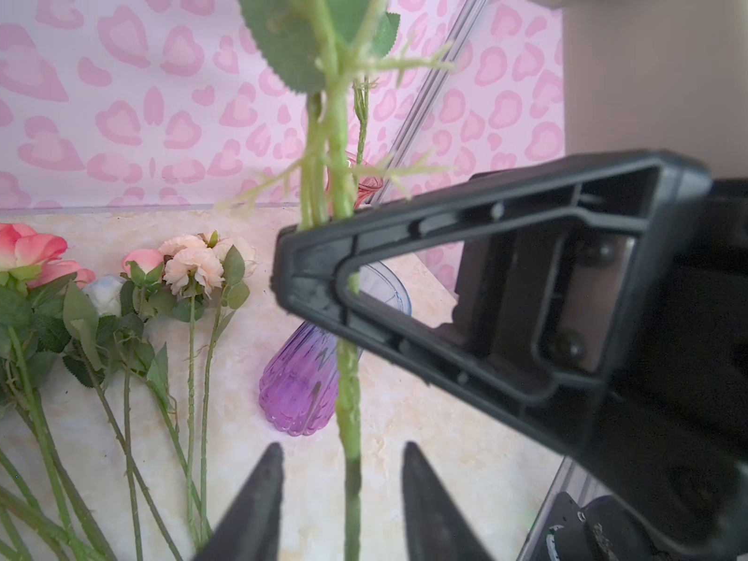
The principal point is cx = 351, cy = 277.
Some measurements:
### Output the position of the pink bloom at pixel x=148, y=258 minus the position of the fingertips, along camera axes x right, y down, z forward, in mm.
(-263, -79, 336)

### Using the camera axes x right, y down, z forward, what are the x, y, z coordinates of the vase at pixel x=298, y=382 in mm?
(-47, 105, 345)

